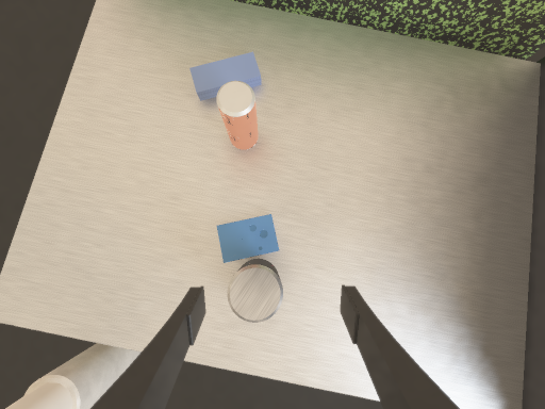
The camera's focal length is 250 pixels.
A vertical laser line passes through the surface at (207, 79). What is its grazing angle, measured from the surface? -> ~90 deg
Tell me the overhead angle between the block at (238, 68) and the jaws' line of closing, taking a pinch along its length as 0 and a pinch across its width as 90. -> ~16 deg
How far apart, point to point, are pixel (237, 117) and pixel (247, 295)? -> ~23.8 cm
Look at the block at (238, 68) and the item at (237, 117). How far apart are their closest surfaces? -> ~6.7 cm
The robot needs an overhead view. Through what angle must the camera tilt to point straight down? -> ~8 deg
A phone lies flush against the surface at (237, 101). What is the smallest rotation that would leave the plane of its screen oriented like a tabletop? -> ~0 deg
